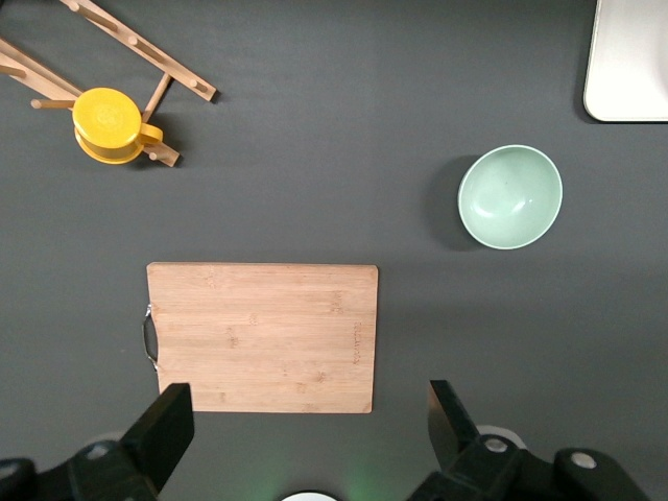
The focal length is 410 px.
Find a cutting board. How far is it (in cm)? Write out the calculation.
Pixel: (263, 338)
Edges: (156, 336), (374, 339)
Size in pixels = √((374 - 156)² + (339 - 336)²) = 218 px
Actual size ≈ 32.5 cm
Distance = focal length · actual size / size in pixels = 410 · 32.5 / 218 = 61.1 cm
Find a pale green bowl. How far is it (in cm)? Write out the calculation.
Pixel: (508, 198)
Edges: (458, 197), (562, 197)
Size in pixels = 562 - 458 = 104 px
Actual size ≈ 13.1 cm
Distance = focal length · actual size / size in pixels = 410 · 13.1 / 104 = 51.6 cm
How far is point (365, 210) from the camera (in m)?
0.57
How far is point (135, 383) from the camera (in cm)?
63.2
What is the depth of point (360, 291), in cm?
58.9
